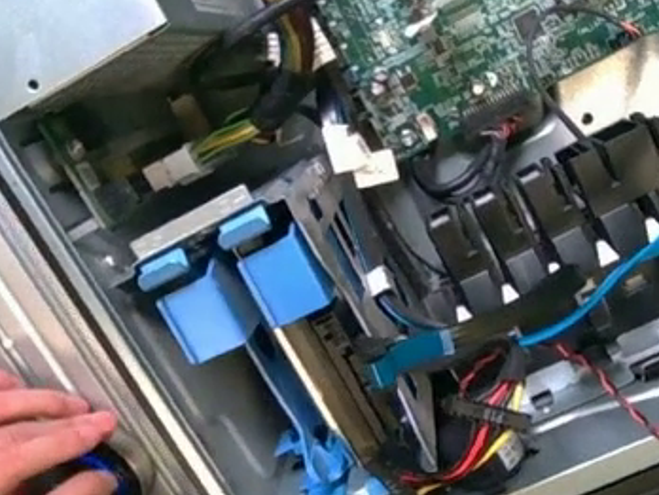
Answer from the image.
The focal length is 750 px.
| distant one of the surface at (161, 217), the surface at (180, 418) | the surface at (161, 217) |
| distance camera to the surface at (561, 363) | 0.30m |
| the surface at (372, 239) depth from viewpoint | 0.31m |
